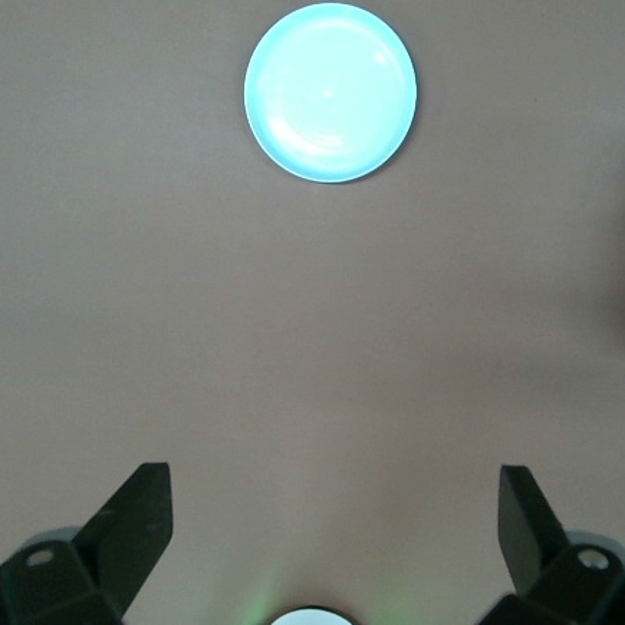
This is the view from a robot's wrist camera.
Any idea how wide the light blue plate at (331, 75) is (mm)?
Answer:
Approximately 184mm
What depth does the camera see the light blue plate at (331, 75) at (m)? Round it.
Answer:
Approximately 0.60m
